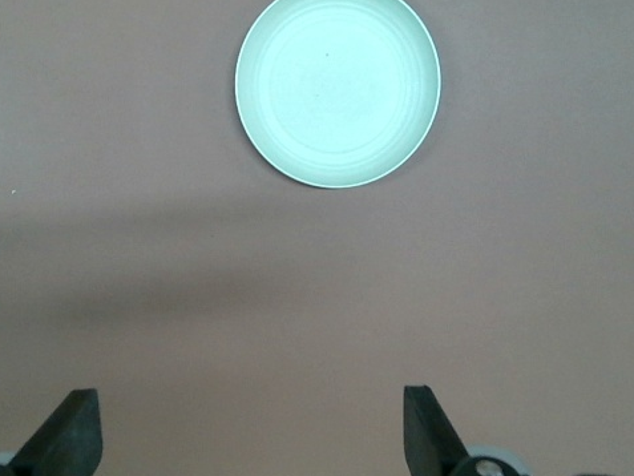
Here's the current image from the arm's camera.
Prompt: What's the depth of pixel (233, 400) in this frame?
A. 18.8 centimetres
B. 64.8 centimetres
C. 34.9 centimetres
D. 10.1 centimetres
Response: B

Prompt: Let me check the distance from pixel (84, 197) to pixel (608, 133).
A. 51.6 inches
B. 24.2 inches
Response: B

